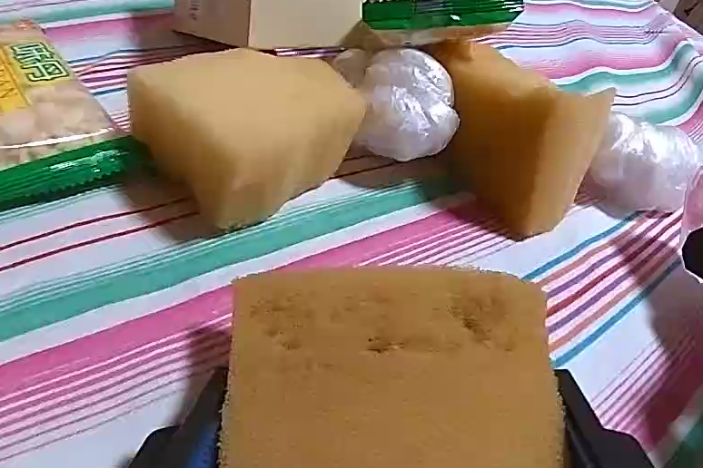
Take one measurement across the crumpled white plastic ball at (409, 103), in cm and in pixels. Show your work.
Physical size ≈ 3.2 cm
Edge pixels: (366, 107), (454, 100)
Apparent size = √((454 − 366)² + (107 − 100)²) = 88 px
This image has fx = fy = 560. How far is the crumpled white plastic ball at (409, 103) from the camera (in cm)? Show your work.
Distance = focal length × physical size / apparent size = 560 × 3.2 / 88 = 20.4 cm
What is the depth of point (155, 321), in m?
0.133
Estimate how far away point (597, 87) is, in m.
0.348
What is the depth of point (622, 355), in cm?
17.0
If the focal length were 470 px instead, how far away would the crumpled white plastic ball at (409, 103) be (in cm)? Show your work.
Distance = focal length × physical size / apparent size = 470 × 3.2 / 88 = 17.1 cm
